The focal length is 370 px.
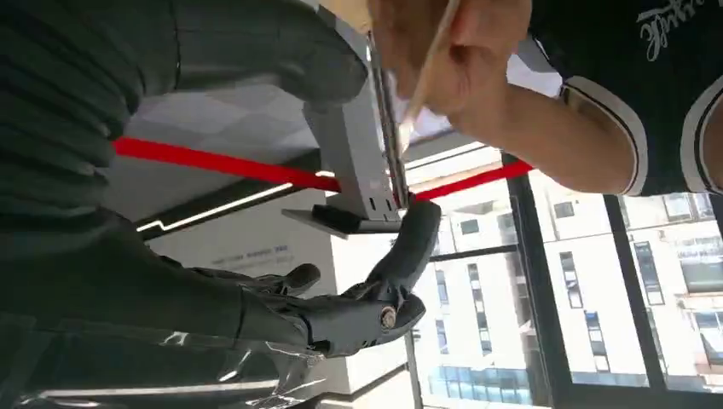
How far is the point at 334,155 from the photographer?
1.42 metres

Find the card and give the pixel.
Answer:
(388, 127)
